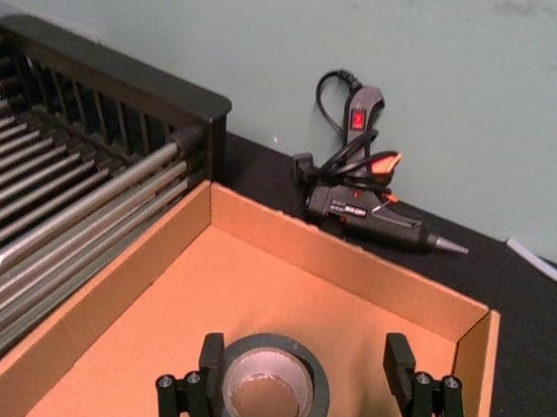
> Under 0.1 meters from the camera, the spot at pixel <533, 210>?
Nope
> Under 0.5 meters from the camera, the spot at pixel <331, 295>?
Yep
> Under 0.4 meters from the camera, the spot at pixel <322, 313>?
Yep
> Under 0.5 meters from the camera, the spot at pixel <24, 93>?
Yep
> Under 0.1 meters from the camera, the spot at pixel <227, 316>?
Nope
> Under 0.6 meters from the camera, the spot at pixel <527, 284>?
Yep
